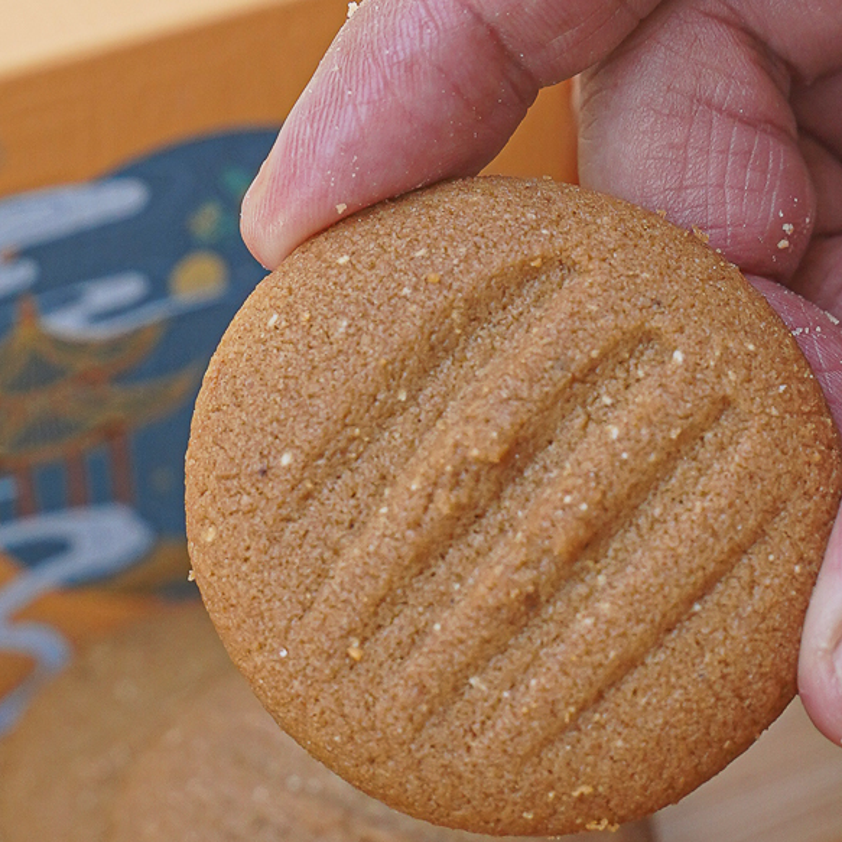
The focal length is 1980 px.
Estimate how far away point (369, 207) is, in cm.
19.2
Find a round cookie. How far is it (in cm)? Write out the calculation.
Pixel: (510, 507)
Opposite edges: (308, 241), (712, 773)
Size in the image = sqrt((712 - 308)**2 + (773 - 241)**2) = 668 px
Physical size ~ 6.1 cm
Depth = focal length * physical size / size in the image = 1980 * 6.1 / 668 = 18.1 cm
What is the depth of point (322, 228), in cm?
19.2
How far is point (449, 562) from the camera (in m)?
0.181
